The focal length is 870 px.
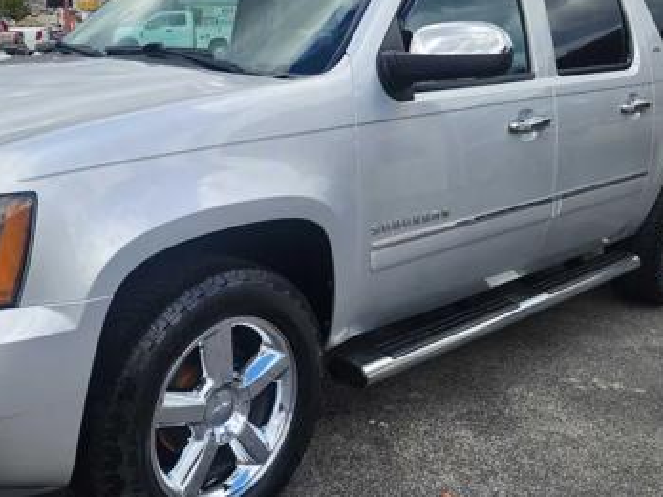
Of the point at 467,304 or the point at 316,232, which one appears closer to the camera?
the point at 316,232

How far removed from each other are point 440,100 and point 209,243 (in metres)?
1.03

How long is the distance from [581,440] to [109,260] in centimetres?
214

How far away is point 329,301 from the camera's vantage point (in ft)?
9.39

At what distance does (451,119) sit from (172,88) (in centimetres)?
103

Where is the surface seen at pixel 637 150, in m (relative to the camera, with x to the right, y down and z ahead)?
(1.40, -0.46, 4.25)

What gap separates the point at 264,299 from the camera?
2507mm

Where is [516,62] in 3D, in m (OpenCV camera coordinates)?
(0.71, -0.73, 3.50)

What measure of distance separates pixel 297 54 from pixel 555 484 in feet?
5.56

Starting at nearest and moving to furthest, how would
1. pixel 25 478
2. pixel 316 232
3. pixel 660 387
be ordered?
pixel 25 478
pixel 316 232
pixel 660 387

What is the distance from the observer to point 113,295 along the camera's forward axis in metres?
2.12

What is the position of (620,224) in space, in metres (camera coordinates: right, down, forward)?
(1.37, -0.12, 4.38)

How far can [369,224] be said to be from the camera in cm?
285

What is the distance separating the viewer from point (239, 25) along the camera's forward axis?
3.08 m

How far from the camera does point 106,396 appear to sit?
7.21 feet

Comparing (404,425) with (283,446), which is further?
(404,425)

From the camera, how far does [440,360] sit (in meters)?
4.14

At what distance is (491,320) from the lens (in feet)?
11.3

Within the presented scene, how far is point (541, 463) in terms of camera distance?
324 cm

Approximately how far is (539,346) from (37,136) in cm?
300

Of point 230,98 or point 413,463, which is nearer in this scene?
point 230,98

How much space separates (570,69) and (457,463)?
1.69m

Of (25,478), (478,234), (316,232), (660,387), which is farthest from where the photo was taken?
(660,387)
